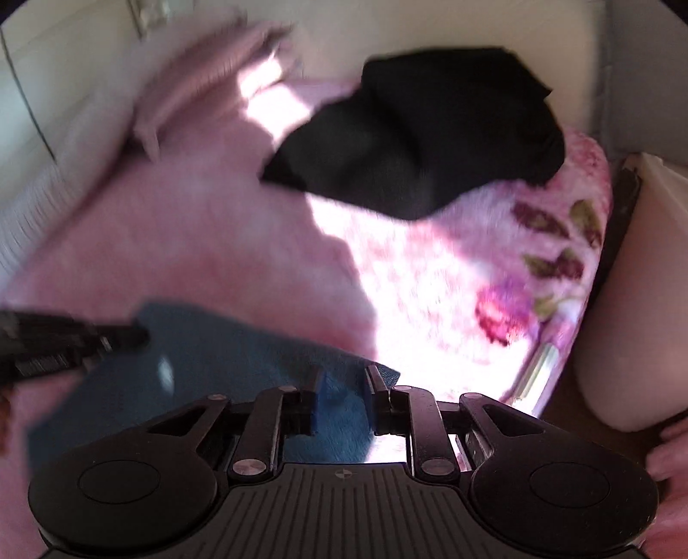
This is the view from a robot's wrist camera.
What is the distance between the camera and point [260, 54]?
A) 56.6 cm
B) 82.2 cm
A)
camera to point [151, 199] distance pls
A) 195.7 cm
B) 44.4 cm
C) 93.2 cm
B)
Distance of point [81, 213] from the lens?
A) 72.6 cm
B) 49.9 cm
B)
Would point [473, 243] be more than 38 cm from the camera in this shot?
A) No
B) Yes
A)
